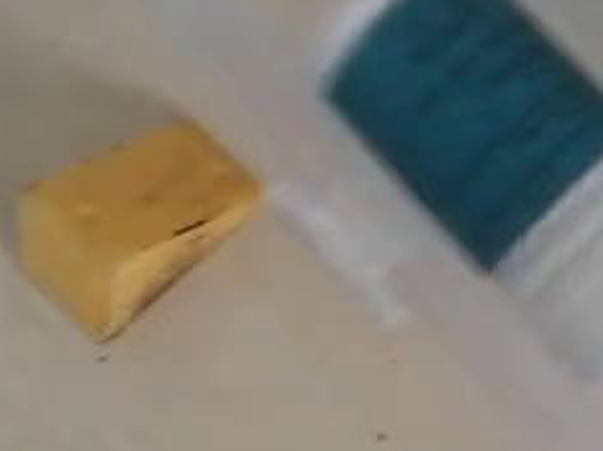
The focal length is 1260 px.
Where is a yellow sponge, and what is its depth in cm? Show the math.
Location: (121, 221)
Edges: (42, 287), (213, 139)
Apparent size = sqrt((213 - 42)^2 + (287 - 139)^2) = 226 px
True size ≈ 6.6 cm
Depth = focal length * true size / apparent size = 1260 * 6.6 / 226 = 36.8 cm
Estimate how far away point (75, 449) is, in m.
0.371
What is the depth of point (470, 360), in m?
0.382
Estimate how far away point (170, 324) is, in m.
0.378
